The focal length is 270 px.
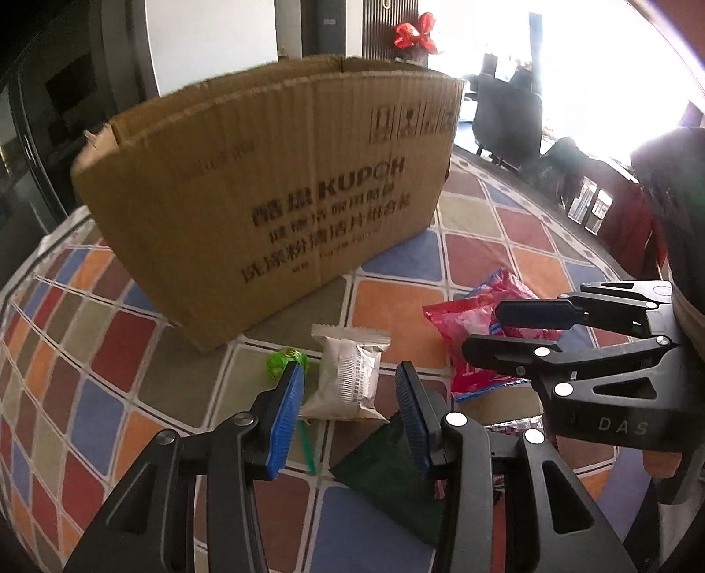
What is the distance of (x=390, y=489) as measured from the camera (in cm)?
11.9

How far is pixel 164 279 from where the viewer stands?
108 mm

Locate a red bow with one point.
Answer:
[414, 32]

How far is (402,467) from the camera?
12.6cm

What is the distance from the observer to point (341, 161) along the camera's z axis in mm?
128

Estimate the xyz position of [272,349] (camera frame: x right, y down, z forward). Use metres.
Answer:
(-0.052, 0.034, 0.179)

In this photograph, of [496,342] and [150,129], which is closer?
[150,129]

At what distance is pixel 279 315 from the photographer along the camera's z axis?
194 millimetres

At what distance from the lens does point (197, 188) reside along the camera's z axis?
9.1 cm

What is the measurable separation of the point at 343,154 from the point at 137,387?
0.712 ft

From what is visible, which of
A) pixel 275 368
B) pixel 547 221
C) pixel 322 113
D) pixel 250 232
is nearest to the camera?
pixel 322 113

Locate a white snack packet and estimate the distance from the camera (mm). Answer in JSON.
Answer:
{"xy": [347, 375], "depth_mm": 139}

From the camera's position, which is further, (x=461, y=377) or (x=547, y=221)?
(x=547, y=221)

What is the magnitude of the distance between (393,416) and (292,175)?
13.9cm

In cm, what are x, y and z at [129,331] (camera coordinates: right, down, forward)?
(-19.5, 2.8, 18.2)

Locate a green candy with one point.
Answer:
(287, 359)

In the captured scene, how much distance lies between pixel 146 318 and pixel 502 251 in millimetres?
344

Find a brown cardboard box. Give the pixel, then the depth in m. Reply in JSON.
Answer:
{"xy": [273, 185], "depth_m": 0.115}

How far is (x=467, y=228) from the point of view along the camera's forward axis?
10.09 inches

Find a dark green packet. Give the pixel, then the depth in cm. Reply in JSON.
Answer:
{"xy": [388, 475], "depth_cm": 12.4}

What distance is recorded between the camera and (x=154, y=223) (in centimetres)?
8.7

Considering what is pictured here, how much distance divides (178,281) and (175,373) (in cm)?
9.1
